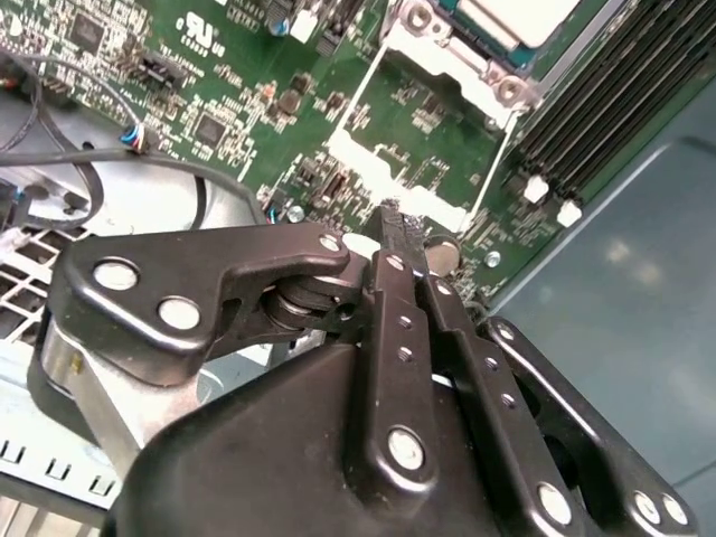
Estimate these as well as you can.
[INFO] sensor-to-point at (323, 285) distance: 4.2 in
[INFO] the cpu @ (521, 17) → the point at (474, 208) length: 3.2 in
[INFO] deeper of the point at (141, 212) and the cpu @ (521, 17): the point at (141, 212)
[INFO] the point at (495, 16) range from camera: 6.5 in
[INFO] camera-to-point at (471, 364) distance: 3.6 in
[INFO] nearest to cam (the point at (474, 208)|the point at (361, 66)): the point at (361, 66)
